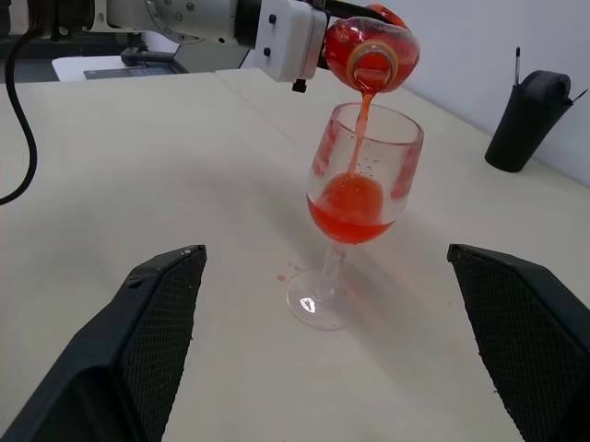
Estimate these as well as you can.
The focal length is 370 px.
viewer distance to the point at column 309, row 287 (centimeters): 33.8
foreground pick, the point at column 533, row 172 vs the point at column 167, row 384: point at column 167, row 384
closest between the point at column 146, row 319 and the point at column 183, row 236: point at column 146, row 319
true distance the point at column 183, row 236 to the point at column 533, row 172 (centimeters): 55.9
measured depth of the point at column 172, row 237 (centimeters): 36.3
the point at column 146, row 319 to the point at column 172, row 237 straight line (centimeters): 31.2
